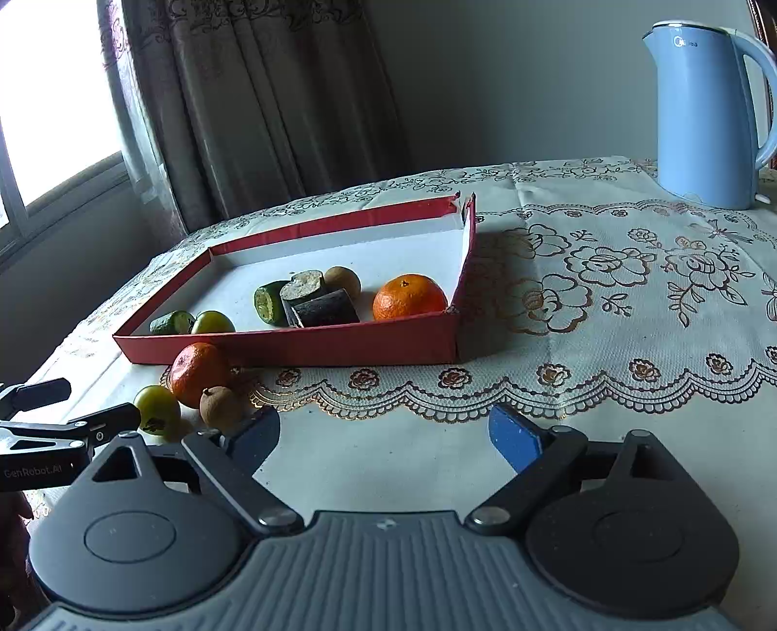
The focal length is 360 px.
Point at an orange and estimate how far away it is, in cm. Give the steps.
Location: (411, 294)
Edges: (374, 300), (442, 289)
Size in pixels = sqrt((442 - 374)**2 + (300 - 289)**2) = 69 px
Physical size ~ 4.0 cm
Distance from the camera = focal length * physical size / size in pixels = 360 * 4.0 / 69 = 20.9 cm
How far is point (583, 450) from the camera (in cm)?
7.7
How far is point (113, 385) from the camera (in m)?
0.27
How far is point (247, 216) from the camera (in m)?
0.69
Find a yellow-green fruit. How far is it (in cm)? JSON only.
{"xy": [158, 404], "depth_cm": 18.8}
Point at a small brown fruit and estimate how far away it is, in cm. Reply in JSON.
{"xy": [219, 404], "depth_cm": 18.5}
